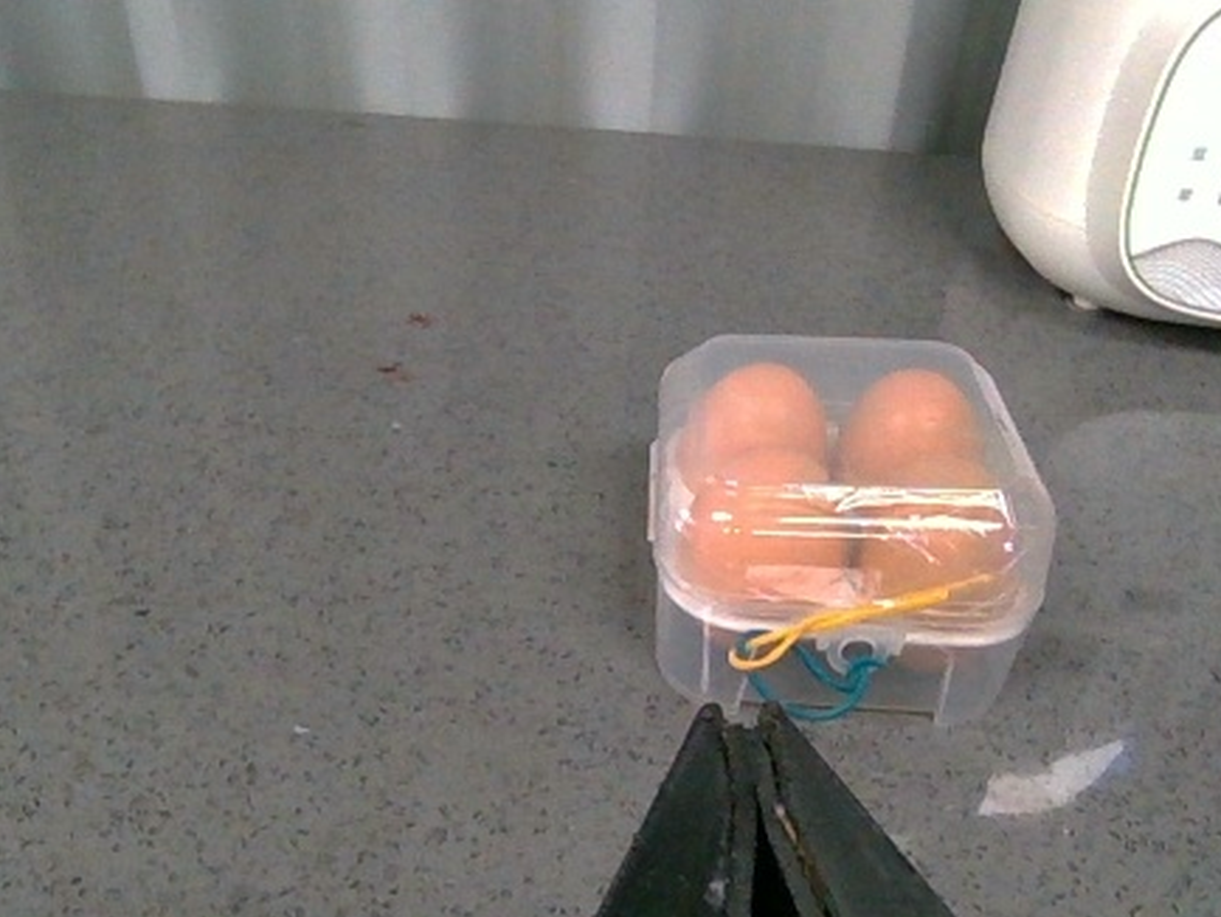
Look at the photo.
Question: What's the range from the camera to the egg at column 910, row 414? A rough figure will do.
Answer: 32cm

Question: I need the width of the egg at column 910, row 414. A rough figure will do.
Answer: 4cm

